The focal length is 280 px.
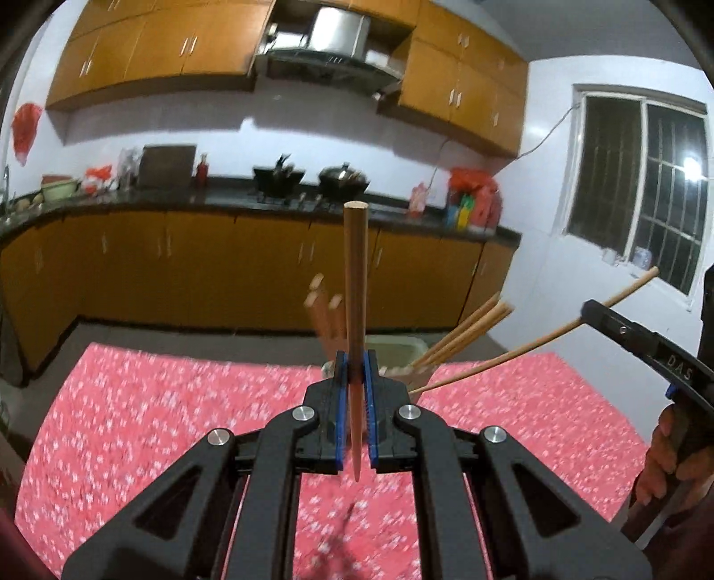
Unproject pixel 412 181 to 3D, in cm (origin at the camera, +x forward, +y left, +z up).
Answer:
(199.8, -43.3, 84.3)

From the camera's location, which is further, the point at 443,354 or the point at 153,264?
the point at 153,264

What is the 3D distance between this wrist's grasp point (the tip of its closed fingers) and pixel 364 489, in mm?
264

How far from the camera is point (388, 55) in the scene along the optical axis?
1.493 meters

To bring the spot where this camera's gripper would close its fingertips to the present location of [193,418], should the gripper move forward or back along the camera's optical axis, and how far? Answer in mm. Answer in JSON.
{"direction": "forward", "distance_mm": 182}

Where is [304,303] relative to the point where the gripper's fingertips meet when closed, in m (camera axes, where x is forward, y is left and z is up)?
(1.406, 0.294, -0.042)

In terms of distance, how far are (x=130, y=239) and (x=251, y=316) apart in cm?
82.5

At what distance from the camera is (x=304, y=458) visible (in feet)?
0.210

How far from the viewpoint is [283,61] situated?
3.614 feet

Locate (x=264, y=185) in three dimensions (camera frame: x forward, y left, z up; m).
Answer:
(1.420, 0.519, 0.591)

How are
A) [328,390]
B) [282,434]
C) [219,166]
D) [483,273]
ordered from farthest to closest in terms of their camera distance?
[483,273] > [219,166] > [328,390] > [282,434]

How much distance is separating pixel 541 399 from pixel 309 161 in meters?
1.825

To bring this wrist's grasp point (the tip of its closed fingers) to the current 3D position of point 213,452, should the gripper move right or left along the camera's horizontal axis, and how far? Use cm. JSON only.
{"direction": "left", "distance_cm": 3.9}

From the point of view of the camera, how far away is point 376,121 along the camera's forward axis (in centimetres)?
173.0

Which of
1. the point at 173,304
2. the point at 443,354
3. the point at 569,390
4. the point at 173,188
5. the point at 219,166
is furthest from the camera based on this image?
the point at 219,166

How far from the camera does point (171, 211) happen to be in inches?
42.71

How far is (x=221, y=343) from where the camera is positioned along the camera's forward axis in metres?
1.403

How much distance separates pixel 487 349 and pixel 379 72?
201.9 centimetres

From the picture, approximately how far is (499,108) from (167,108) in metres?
2.395

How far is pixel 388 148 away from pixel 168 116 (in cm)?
162.9

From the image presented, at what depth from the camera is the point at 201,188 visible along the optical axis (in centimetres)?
149.7

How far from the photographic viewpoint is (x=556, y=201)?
149.7 centimetres

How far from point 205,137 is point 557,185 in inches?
96.22

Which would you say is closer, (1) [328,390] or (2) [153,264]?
(1) [328,390]

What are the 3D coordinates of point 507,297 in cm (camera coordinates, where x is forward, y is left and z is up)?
(195.5, -119.9, -5.9)

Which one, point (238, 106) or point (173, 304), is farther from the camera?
point (238, 106)

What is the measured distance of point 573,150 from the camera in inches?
52.07
